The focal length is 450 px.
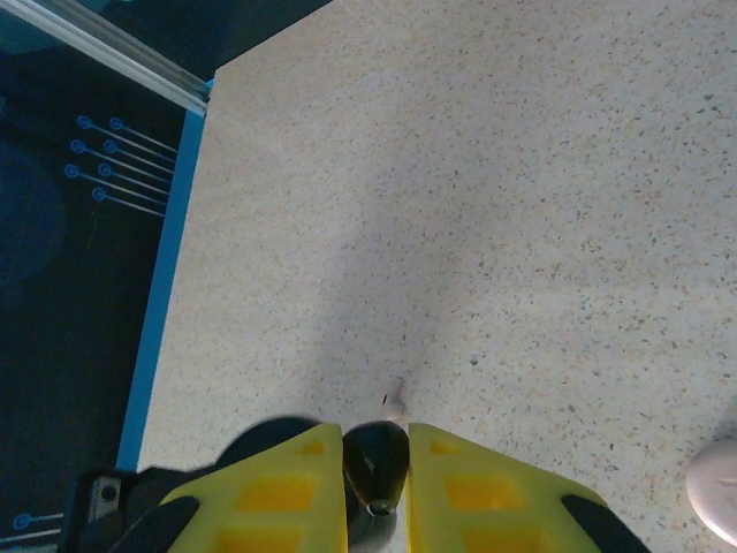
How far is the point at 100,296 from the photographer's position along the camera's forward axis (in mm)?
633

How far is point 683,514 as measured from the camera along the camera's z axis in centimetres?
23.4

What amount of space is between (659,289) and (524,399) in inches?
4.18

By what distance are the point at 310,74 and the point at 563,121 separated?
327 mm

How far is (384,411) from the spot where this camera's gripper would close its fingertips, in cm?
28.0

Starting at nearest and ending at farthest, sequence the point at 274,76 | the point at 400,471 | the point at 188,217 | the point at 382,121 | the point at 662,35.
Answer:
the point at 400,471
the point at 662,35
the point at 382,121
the point at 274,76
the point at 188,217

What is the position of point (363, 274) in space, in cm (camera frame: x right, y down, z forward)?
(-0.6, -0.6, 41.2)

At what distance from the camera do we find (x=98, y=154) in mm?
640

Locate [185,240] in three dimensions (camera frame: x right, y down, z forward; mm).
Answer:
(-259, -58, 631)

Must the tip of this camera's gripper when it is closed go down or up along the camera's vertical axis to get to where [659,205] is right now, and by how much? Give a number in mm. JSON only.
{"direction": "up", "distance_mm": 81}

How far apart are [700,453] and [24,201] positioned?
28.49 inches

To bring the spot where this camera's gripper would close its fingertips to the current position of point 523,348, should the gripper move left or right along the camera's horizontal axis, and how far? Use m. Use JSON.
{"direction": "right", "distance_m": 0.103}

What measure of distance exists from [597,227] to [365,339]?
201 mm

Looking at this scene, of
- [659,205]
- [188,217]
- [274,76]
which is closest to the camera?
[659,205]

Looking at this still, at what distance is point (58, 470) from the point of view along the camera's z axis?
58.1 cm

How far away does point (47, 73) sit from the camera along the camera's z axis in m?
0.596

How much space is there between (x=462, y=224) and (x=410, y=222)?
50 mm

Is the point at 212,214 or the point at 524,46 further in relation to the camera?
the point at 212,214

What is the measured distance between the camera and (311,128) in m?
0.511

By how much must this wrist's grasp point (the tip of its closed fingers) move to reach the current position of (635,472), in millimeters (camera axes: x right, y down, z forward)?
(148, 73, 158)

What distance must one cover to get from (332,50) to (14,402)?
575 millimetres

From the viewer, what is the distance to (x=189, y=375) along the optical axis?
1.800ft

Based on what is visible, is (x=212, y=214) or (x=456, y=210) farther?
(x=212, y=214)

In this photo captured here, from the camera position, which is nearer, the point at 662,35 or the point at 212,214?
the point at 662,35

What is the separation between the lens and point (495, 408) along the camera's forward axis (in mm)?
309

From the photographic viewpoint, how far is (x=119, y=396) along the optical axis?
0.645 metres

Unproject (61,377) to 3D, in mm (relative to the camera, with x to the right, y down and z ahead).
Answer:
(-408, 127, 590)
